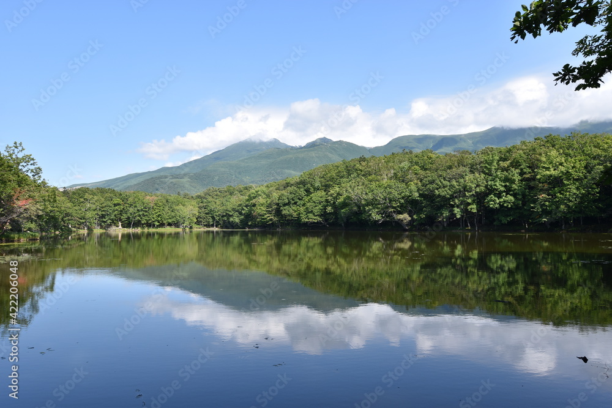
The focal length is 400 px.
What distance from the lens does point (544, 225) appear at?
54.7 metres

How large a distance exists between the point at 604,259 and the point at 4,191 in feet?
168

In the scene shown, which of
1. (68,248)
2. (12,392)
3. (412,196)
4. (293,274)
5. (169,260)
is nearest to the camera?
(12,392)

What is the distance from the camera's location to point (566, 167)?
1939 inches

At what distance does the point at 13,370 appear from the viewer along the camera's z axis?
877 cm

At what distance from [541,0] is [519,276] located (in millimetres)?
15425

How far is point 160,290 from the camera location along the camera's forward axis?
17.9 metres

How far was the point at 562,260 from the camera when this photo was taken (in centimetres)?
2459

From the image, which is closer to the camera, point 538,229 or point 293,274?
point 293,274

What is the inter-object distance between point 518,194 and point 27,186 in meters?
61.9

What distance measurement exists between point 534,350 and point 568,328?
8.05 feet

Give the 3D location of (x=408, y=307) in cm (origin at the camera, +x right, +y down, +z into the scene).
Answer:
(354, 357, 1388)

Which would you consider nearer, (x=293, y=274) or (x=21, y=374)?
(x=21, y=374)

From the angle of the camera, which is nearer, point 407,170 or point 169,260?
point 169,260

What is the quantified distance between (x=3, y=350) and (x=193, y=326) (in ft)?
15.1

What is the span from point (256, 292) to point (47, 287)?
9.99 m

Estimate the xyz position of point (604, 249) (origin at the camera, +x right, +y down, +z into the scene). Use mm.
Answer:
(21925, 3366, 29484)

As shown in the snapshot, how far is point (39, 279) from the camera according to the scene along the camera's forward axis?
20.5m

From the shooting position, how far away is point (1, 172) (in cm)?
4088

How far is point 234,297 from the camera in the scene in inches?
637

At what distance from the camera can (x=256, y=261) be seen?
29125mm

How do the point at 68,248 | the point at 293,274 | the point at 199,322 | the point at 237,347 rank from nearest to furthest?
the point at 237,347 < the point at 199,322 < the point at 293,274 < the point at 68,248

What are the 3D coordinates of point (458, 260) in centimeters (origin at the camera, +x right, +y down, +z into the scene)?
(993, 368, 2625)
